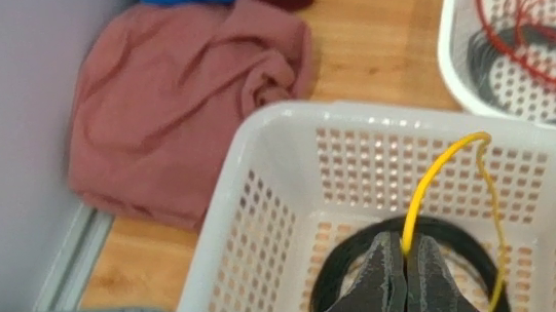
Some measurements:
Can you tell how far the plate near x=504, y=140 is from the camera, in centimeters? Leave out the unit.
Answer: plate not found
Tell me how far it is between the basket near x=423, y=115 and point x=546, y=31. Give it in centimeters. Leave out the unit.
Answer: 20.6
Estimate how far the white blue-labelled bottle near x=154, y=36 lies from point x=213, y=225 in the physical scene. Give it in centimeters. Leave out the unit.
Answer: not found
